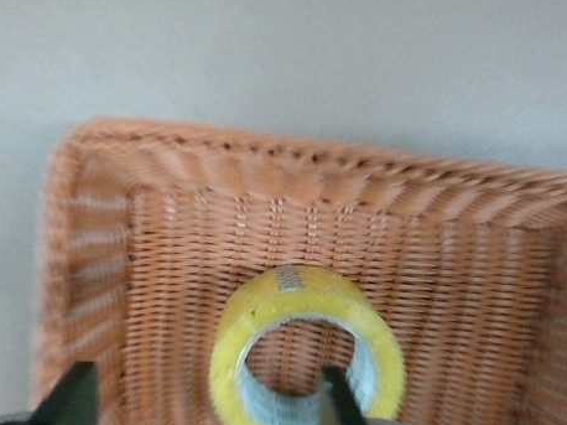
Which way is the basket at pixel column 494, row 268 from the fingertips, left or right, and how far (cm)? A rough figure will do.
Close to 18 cm to the right.
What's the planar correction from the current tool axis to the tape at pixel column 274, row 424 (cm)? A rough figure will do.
The gripper should go 3 cm to the right and 7 cm down.
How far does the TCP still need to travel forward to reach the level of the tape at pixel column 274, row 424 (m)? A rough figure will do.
That'd be 0.12 m.
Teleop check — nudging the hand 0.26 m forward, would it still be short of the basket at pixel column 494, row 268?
No
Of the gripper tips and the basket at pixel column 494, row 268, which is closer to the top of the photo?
The basket at pixel column 494, row 268 is closer to the top edge than the gripper tips.
